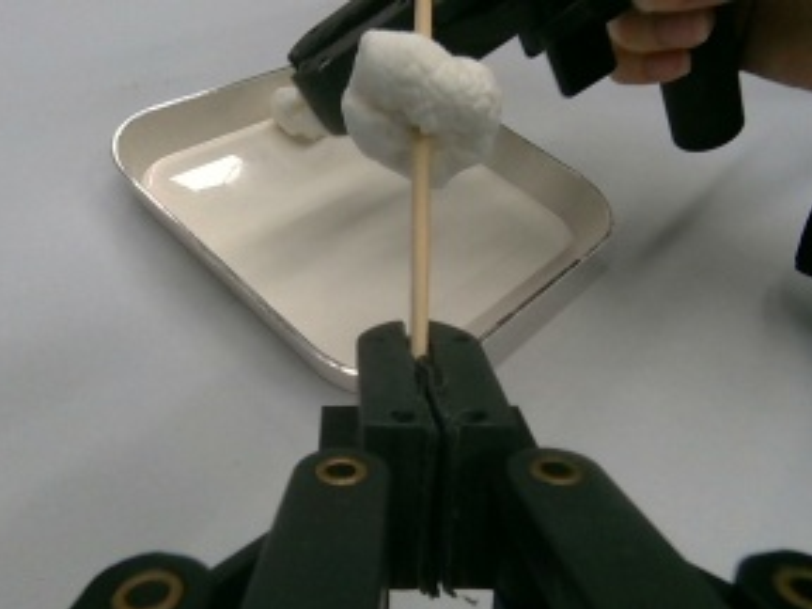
**Question:** Quick one: is the white marshmallow at [427, 91] under 7 cm wide? Answer yes or no.
**Answer:** Yes

**Question:** From this vantage point, how far off is the white marshmallow at [427, 91] in cm? Number only.
**Answer:** 10.2

**Question:** If I'm looking through this camera, how far away is the tray at [286, 210] in cm? Number only.
**Answer:** 23.1

**Question:** From where this photo was taken, how far away is the thin wooden skewer at [421, 148] in cm? Number only.
**Answer:** 11.5

